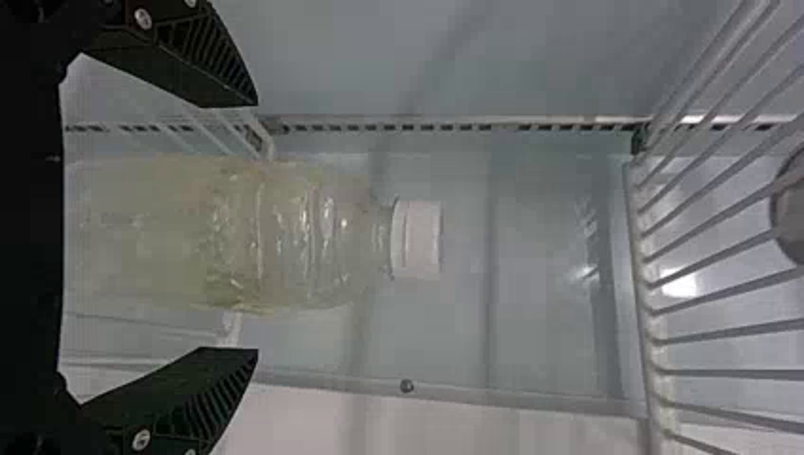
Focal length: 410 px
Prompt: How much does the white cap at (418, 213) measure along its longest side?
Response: ~28 mm

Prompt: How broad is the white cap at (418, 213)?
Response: ~17 mm

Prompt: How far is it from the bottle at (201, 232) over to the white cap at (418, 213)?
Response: ~74 mm

